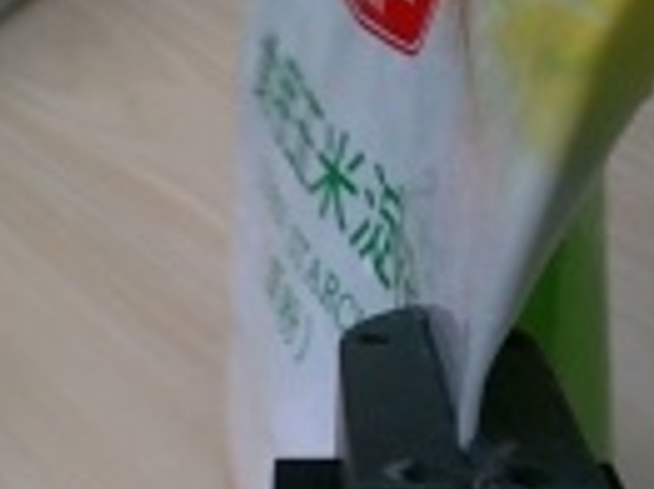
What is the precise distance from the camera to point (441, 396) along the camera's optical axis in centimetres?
8.9

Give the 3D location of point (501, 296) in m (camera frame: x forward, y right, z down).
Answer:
(0.086, 0.014, 0.004)

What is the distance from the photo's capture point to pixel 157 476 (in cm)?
25.6

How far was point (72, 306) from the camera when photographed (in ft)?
0.983

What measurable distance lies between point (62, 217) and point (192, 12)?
90 mm

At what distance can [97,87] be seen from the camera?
1.181 feet

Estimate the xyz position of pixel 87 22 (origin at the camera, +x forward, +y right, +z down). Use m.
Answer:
(0.385, -0.084, -0.077)

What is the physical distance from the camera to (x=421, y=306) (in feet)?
0.361

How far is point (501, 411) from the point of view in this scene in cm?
8.5

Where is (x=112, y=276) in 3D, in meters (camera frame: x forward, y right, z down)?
(0.303, -0.060, 0.009)

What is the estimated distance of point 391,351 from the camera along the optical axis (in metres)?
0.098

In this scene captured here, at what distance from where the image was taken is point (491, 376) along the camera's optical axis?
0.299 feet

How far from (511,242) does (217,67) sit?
0.274m

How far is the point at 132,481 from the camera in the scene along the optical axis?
0.257 metres
